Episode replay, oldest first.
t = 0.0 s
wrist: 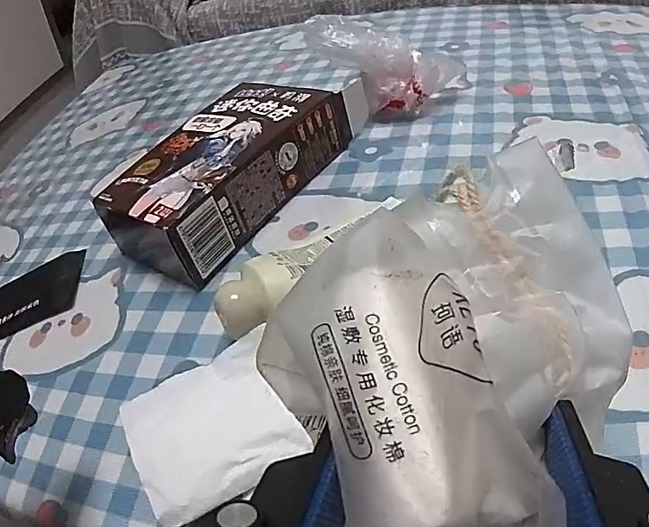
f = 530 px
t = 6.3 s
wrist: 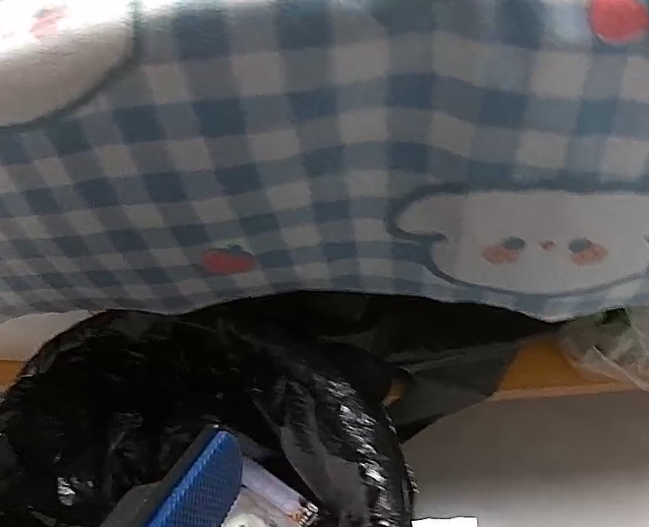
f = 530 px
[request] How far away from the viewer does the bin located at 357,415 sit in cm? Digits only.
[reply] 26.1
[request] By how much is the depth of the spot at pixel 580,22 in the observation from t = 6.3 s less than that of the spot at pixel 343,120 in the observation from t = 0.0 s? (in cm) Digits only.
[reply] 24.0
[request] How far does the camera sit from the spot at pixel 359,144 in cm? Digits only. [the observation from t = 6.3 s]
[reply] 17.3
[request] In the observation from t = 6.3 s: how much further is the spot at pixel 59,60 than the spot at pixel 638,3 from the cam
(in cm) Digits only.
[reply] 3.0
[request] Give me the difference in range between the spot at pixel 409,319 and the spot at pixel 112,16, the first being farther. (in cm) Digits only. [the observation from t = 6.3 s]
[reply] 20.1
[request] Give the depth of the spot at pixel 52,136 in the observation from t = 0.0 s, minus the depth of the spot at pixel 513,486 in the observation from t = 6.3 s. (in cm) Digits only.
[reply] 11.9
